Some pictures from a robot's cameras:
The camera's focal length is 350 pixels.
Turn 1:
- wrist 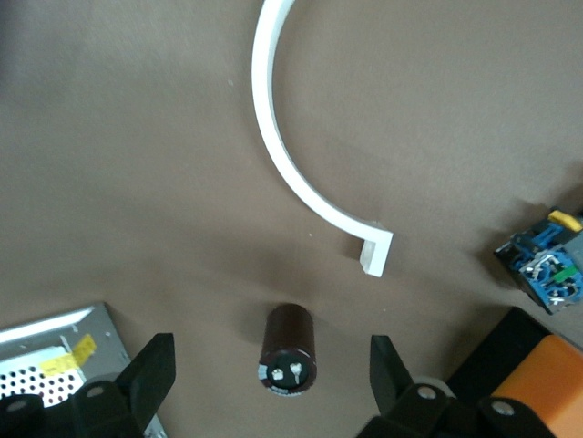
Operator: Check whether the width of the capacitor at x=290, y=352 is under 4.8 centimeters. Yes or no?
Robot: yes
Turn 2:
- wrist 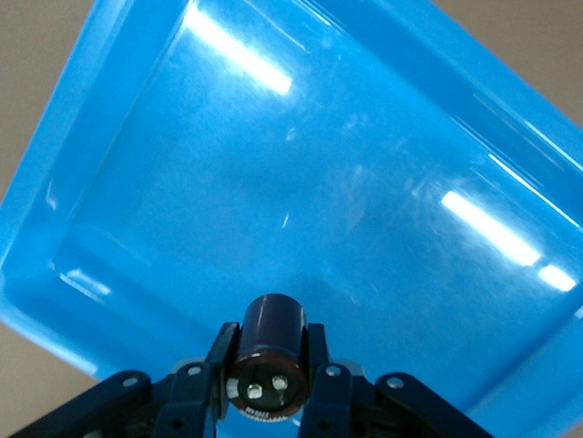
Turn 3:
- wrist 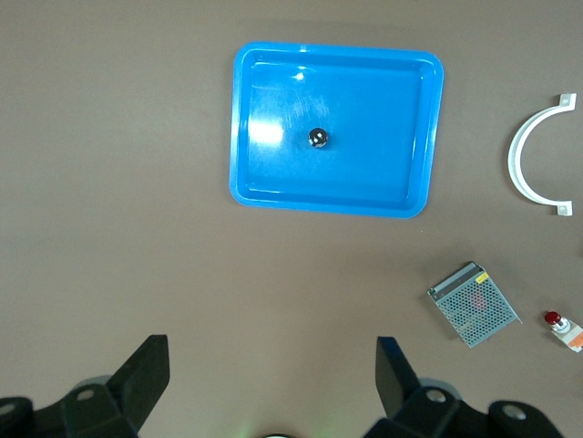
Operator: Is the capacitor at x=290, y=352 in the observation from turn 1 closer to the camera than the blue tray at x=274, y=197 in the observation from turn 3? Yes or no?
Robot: yes
